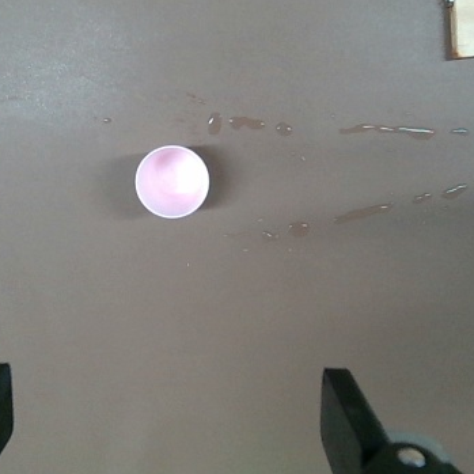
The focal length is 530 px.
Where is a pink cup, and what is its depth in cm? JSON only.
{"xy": [171, 173], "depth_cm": 62.5}
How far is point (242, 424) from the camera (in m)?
0.689
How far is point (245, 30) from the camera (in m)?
0.601
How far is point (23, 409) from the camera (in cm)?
68.3
